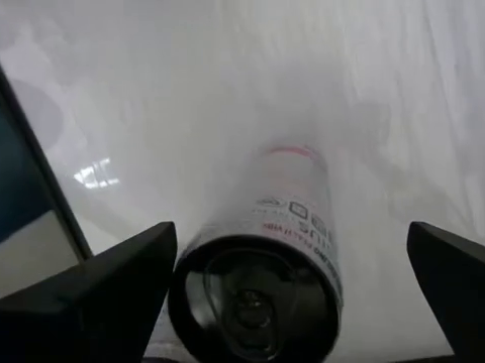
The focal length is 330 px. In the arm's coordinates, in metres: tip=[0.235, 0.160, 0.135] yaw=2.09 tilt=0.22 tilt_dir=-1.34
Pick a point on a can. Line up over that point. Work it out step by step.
Can: pixel (255, 291)
Where the gripper would land: (298, 236)
Error right in the image ~ -0.011 m
Error up in the image ~ -0.011 m
Image right, in the arm's axes = (cos(yaw), sin(yaw)) = (cos(2.09), sin(2.09)) = (-0.496, 0.868)
Image up, in the arm's axes = (-sin(yaw), cos(yaw)) = (-0.868, -0.496)
Move = error right * image right + error up * image up = -0.011 * (-0.496, 0.868) + (-0.011) * (-0.868, -0.496) = (0.015, -0.004) m
Goal = tip + move = (0.235, 0.160) + (0.015, -0.004) = (0.250, 0.156) m
Length of the move = sqrt(0.015**2 + (-0.004)**2) = 0.016 m
Already lined up (within 0.02 m)? 0.016 < 0.02, so yes
